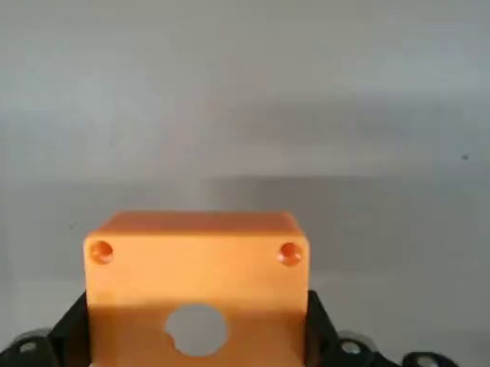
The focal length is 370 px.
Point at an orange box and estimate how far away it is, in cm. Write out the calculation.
Position in the image: (152, 263)
Opposite edges: (88, 306), (306, 306)
Apparent span = 306 − 88 = 218 px
True span ≈ 7.5 cm
Distance = focal length × true span ÷ apparent span = 370 × 7.5 ÷ 218 = 12.7 cm
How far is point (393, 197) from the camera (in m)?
0.275
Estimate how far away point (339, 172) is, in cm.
27.2
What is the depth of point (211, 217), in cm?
14.9
